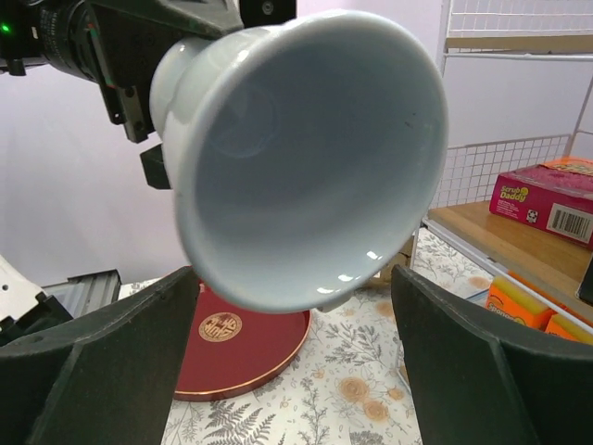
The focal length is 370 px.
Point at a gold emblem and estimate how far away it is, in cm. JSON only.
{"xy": [220, 326], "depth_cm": 60.3}
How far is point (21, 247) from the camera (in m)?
0.695
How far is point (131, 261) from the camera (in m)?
0.771
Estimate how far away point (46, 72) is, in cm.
59.4
